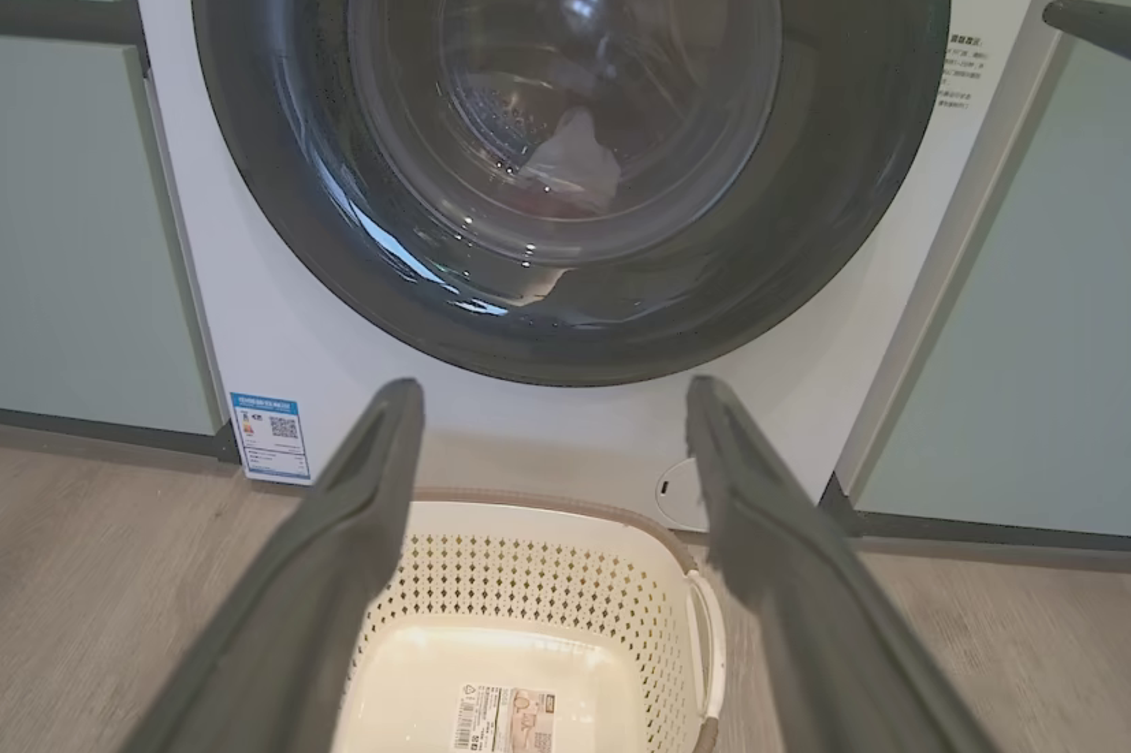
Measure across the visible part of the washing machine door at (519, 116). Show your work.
Real size ≈ 48.1 cm
Endpoints: (216, 116), (929, 116)
Size in pixels = 929 − 216 = 713 px
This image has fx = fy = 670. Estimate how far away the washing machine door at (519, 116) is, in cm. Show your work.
Distance from the camera = focal length × real size ÷ size in pixels = 670 × 48.1 ÷ 713 = 45.2 cm
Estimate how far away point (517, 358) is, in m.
0.55
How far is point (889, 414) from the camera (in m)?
0.62
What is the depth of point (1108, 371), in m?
0.58
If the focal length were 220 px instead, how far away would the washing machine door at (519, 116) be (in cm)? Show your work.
Distance from the camera = focal length × real size ÷ size in pixels = 220 × 48.1 ÷ 713 = 14.8 cm
